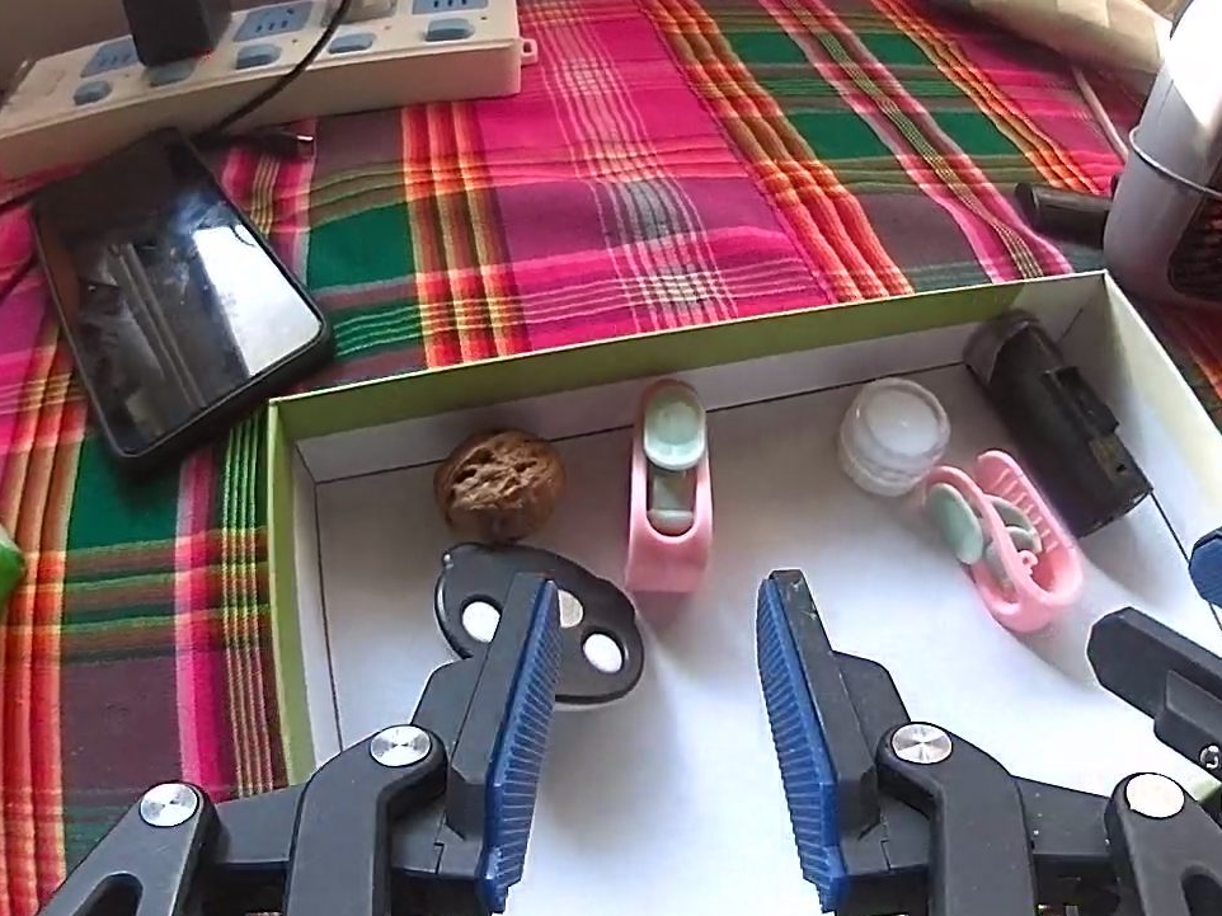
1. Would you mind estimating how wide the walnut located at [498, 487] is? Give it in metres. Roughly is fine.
Approximately 0.03m.
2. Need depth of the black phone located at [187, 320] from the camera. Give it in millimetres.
Close to 206mm.
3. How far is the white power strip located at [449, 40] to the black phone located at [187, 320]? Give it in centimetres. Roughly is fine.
I get 16cm.
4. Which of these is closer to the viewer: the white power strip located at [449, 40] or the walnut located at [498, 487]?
The walnut is closer to the camera.
